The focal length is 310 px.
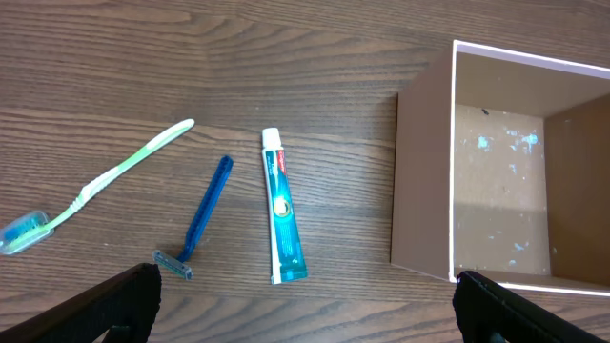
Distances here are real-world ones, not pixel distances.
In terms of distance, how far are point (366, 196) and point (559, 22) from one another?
1.153 ft

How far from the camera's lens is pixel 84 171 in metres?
0.283

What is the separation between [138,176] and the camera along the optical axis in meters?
0.289

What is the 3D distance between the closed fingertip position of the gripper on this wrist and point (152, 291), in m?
0.045

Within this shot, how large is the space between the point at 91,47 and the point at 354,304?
0.361m

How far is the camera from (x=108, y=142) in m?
0.290

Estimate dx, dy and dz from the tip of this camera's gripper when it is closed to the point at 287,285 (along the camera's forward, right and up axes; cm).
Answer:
(19.5, -1.7, -7.2)

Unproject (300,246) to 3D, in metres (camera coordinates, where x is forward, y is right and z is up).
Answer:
(0.297, -0.005, -0.071)

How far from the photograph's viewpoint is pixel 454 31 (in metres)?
0.368

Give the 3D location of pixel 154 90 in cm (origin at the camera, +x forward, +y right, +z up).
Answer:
(30.5, -15.0, 8.2)

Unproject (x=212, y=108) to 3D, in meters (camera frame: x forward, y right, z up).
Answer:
(0.310, -0.094, 0.065)

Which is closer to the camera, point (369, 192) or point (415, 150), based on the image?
point (415, 150)

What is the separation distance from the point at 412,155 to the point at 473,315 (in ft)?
0.707

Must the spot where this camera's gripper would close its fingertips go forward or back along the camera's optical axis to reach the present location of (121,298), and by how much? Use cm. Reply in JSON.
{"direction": "back", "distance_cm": 1.9}

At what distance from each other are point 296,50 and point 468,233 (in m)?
0.267

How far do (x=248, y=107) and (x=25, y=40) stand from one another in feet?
0.727

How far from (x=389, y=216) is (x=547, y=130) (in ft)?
0.724

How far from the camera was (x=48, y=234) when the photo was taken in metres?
0.266

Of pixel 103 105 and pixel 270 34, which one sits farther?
pixel 270 34

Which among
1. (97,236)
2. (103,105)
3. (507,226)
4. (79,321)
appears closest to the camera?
(79,321)

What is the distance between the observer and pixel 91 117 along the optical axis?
0.959ft

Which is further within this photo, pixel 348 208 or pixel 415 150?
pixel 348 208

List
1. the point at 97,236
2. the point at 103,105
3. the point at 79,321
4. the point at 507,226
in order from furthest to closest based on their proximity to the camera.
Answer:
the point at 507,226
the point at 103,105
the point at 97,236
the point at 79,321

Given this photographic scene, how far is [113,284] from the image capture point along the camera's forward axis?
0.076 metres

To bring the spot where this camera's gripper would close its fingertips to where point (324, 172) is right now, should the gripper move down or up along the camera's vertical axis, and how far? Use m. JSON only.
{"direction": "up", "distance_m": 0.033}

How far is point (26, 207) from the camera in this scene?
27.1 cm

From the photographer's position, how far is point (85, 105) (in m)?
0.293
